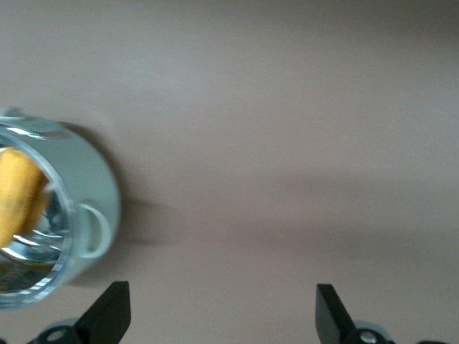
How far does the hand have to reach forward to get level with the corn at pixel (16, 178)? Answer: 0.248 meters
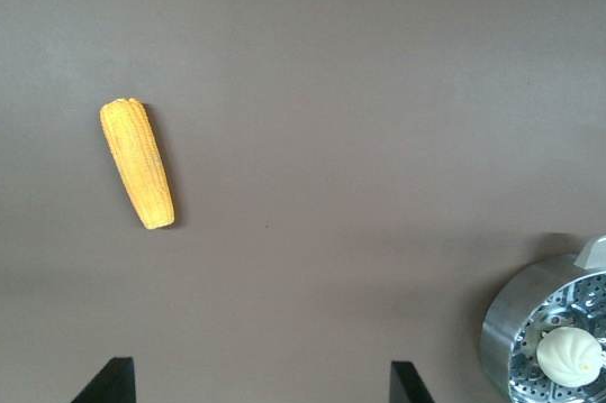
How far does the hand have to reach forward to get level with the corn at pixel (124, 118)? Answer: 0.343 meters
